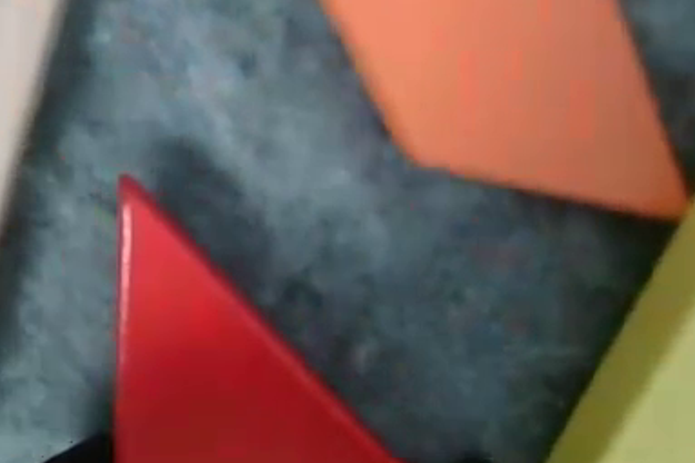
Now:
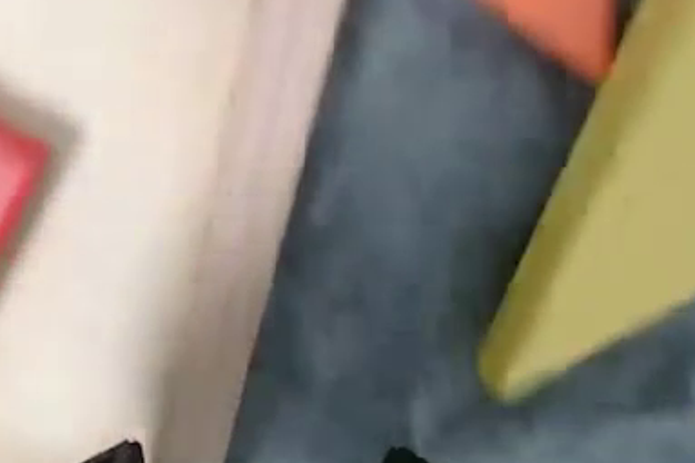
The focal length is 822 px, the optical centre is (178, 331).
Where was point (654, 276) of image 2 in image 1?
out of view
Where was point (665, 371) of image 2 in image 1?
out of view
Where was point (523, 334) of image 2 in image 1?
out of view
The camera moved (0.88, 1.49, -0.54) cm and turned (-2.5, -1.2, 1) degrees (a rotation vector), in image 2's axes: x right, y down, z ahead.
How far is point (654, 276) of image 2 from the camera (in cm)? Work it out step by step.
Same point in image 1: out of view, so can't triangulate
Depth by eye ≈ 11.0 cm
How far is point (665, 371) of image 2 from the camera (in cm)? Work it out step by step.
Same point in image 1: out of view, so can't triangulate
Depth by eye ≈ 12.7 cm
